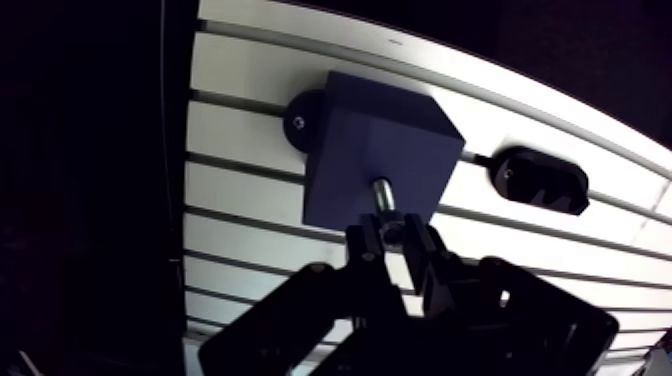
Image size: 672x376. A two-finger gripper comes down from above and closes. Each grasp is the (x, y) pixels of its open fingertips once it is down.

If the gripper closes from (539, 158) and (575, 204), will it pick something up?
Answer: No

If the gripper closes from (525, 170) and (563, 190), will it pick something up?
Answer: No

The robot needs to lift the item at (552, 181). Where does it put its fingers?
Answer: [[539, 219], [542, 132]]

